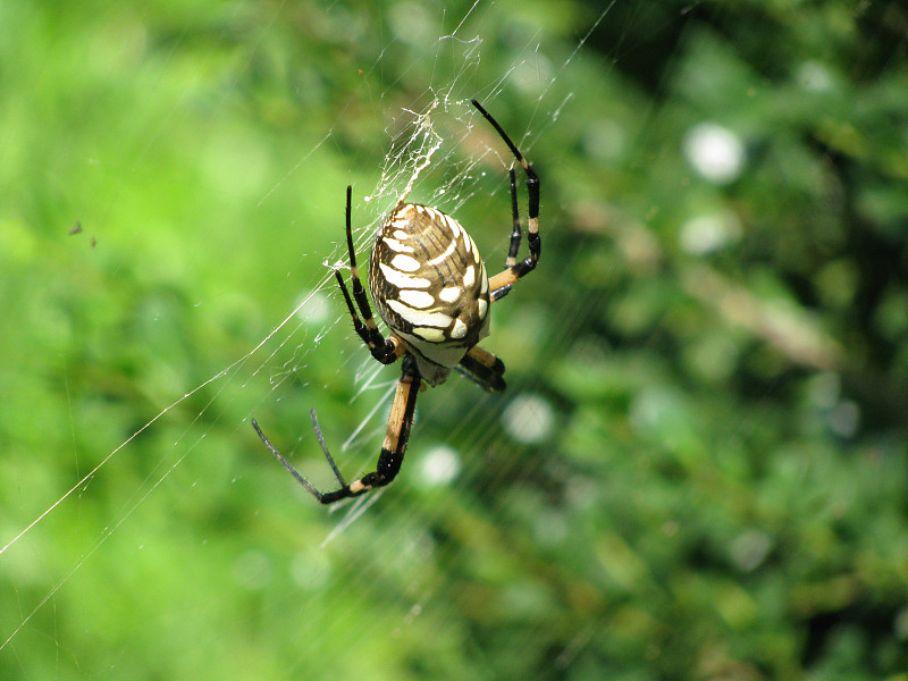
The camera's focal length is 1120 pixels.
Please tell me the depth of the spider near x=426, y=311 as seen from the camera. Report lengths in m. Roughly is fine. ~0.13m
